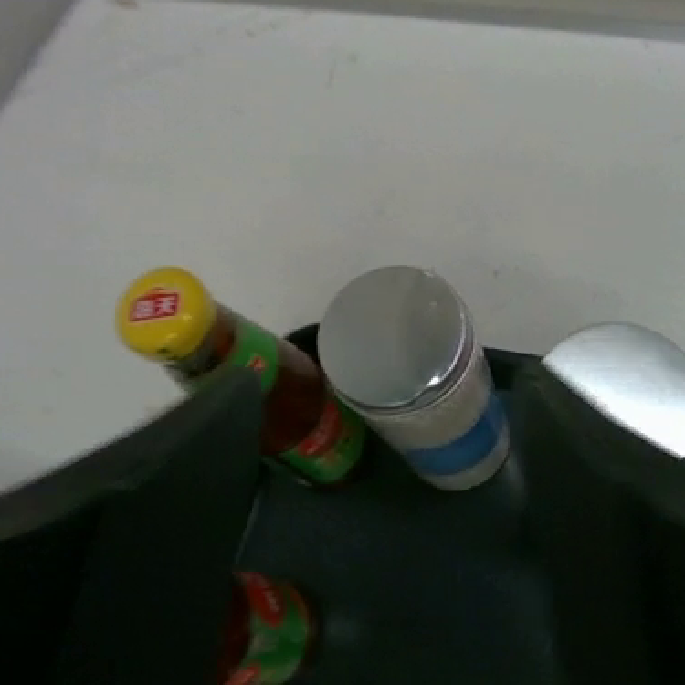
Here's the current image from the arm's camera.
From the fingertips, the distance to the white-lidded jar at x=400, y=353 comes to 11.5 cm.
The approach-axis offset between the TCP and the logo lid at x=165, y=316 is 6.9 cm.
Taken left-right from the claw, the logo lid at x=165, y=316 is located 7.8 cm to the left.
